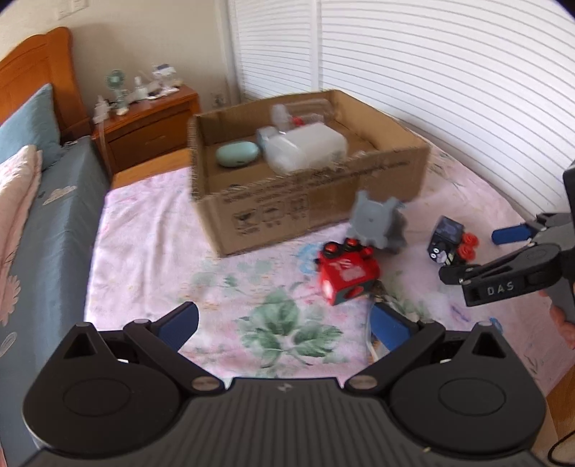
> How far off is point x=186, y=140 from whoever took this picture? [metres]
I'd estimate 1.07 metres.
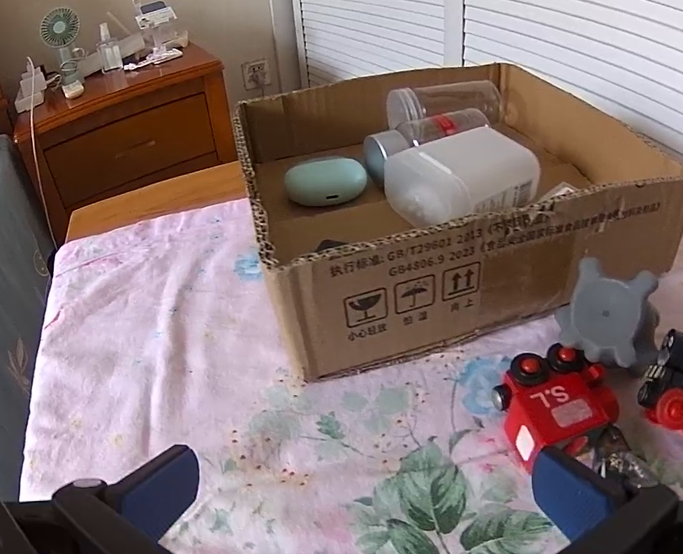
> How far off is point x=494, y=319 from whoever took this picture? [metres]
I'd estimate 0.27 metres.
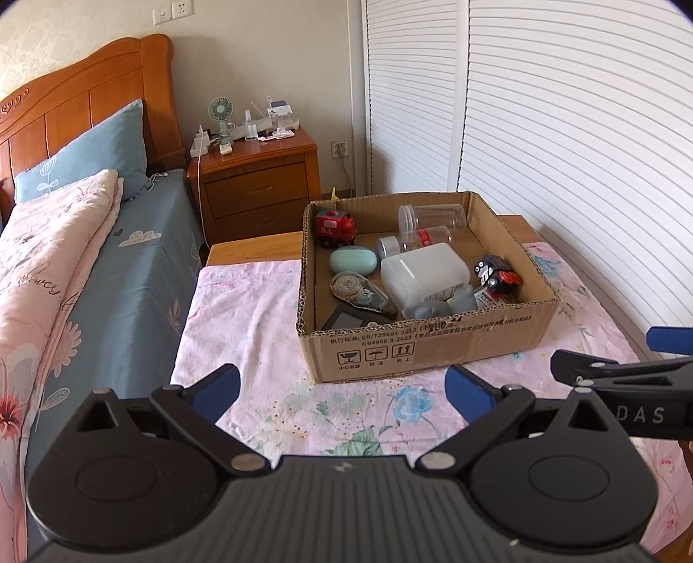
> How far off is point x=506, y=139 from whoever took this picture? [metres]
I'd estimate 0.60 metres.
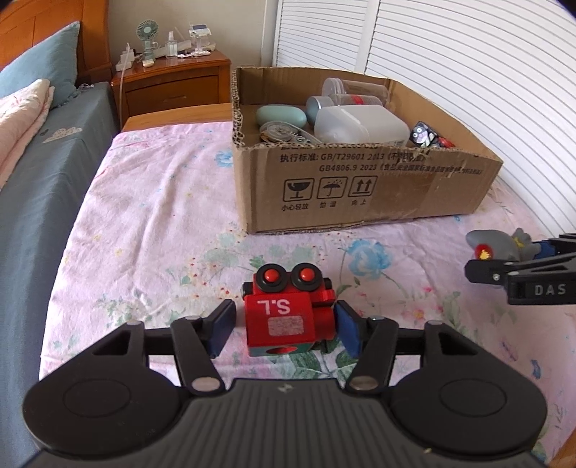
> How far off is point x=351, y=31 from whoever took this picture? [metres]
I'd estimate 0.66 metres.
